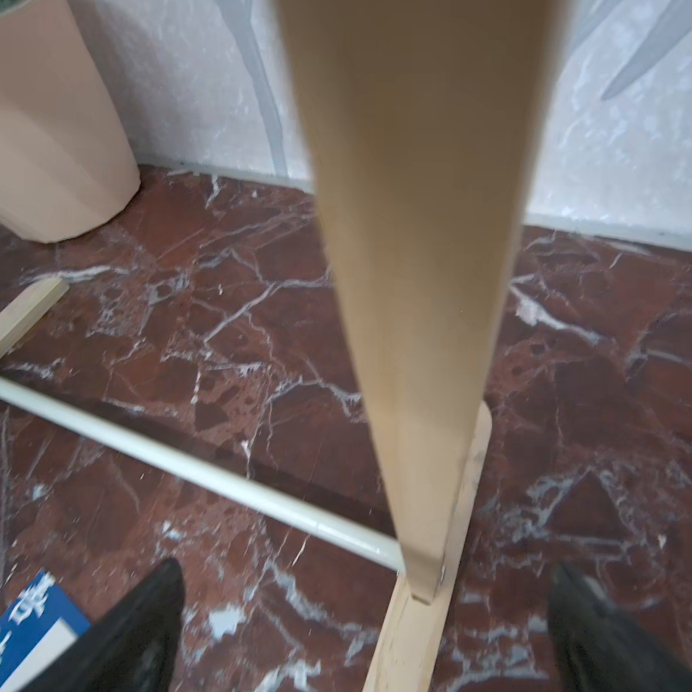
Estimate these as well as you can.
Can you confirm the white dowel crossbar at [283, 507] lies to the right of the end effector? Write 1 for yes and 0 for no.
0
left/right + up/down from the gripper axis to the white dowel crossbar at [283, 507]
left 1.9 in, down 3.8 in
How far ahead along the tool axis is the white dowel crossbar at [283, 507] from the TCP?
4.3 in
